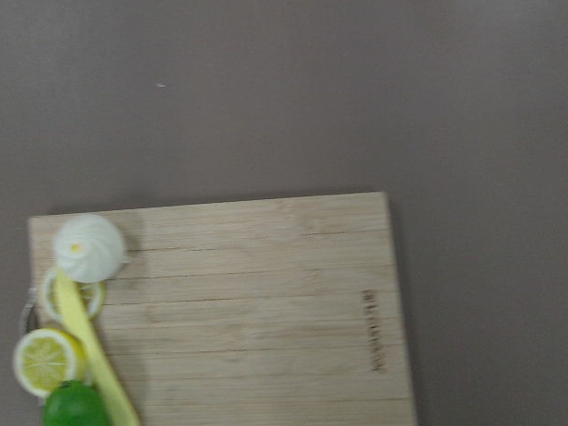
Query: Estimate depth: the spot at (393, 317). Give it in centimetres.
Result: 36.7 cm
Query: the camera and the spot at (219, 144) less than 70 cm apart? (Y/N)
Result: Y
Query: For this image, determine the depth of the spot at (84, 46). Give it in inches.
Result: 17.1 in
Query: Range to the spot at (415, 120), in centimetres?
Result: 38.5 cm
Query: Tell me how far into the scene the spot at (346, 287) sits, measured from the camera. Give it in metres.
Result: 0.372 m
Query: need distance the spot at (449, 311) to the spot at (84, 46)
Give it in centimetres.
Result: 43.3 cm
